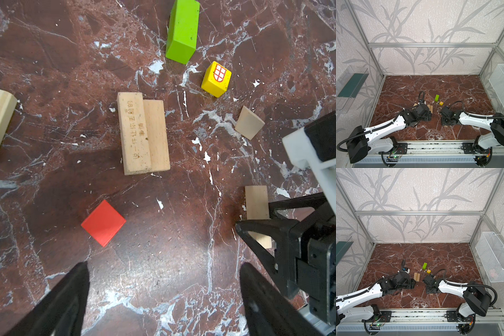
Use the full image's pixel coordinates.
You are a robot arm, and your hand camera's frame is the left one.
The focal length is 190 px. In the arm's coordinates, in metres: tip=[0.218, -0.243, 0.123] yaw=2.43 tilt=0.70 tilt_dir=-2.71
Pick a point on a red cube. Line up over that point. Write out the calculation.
Red cube: at (103, 222)
Where the gripper would land: (127, 235)
Error right in the image: about -0.027 m
Error up in the image: about 0.014 m
Image right, in the arm's axes = (cos(yaw), sin(yaw)) = (cos(2.43), sin(2.43)) = (-0.757, 0.653)
Image up, in the arm's axes = (-sin(yaw), cos(yaw)) = (-0.653, -0.757)
Move = error right * image right + error up * image up = -0.027 * (-0.757, 0.653) + 0.014 * (-0.653, -0.757) = (0.011, -0.028) m
New position = tip + move = (0.218, -0.243) + (0.011, -0.028) = (0.229, -0.271) m
Length of the move = sqrt(0.011^2 + (-0.028)^2) = 0.030 m
Lined up to begin with (within 0.02 m)? 0.030 >= 0.02, so no
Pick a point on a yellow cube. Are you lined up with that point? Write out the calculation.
Yellow cube: at (217, 78)
Where the gripper would land: (127, 235)
Error right in the image: about 0.102 m
Error up in the image: about 0.177 m
Image right, in the arm's axes = (cos(yaw), sin(yaw)) = (cos(2.43), sin(2.43)) = (-0.757, 0.653)
Image up, in the arm's axes = (-sin(yaw), cos(yaw)) = (-0.653, -0.757)
Move = error right * image right + error up * image up = 0.102 * (-0.757, 0.653) + 0.177 * (-0.653, -0.757) = (-0.193, -0.067) m
New position = tip + move = (0.218, -0.243) + (-0.193, -0.067) = (0.025, -0.310) m
Length of the move = sqrt((-0.193)^2 + (-0.067)^2) = 0.204 m
Lined up (within 0.02 m)? 0.204 >= 0.02, so no
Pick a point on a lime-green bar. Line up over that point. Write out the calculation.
Lime-green bar: at (182, 31)
Where the gripper would land: (127, 235)
Error right in the image: about 0.050 m
Error up in the image: about 0.216 m
Image right, in the arm's axes = (cos(yaw), sin(yaw)) = (cos(2.43), sin(2.43)) = (-0.757, 0.653)
Image up, in the arm's axes = (-sin(yaw), cos(yaw)) = (-0.653, -0.757)
Move = error right * image right + error up * image up = 0.050 * (-0.757, 0.653) + 0.216 * (-0.653, -0.757) = (-0.179, -0.131) m
New position = tip + move = (0.218, -0.243) + (-0.179, -0.131) = (0.039, -0.374) m
Length of the move = sqrt((-0.179)^2 + (-0.131)^2) = 0.222 m
Lined up to begin with (within 0.02 m)? 0.222 >= 0.02, so no
